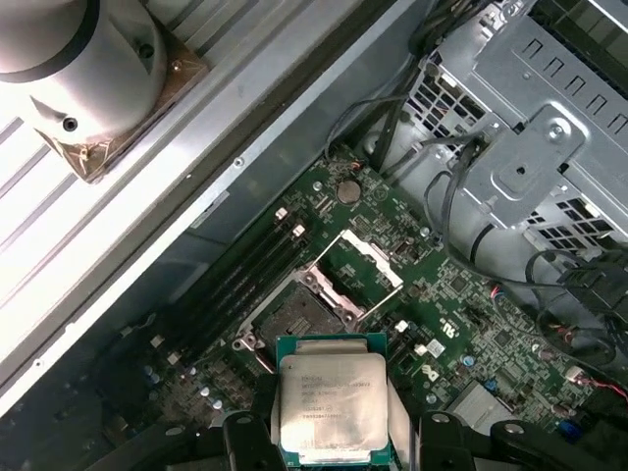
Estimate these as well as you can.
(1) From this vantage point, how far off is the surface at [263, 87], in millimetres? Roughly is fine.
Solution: 373 mm or so.
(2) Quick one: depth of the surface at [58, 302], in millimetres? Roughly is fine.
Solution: Estimated at 362 mm.
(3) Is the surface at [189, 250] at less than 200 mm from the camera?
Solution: nope
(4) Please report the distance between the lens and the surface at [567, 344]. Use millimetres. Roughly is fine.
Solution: The depth is 322 mm.
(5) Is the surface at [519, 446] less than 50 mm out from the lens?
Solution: nope
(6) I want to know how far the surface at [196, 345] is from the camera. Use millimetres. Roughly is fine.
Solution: Maybe 332 mm.
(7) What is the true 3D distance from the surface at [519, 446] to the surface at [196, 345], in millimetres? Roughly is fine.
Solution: It's about 281 mm.
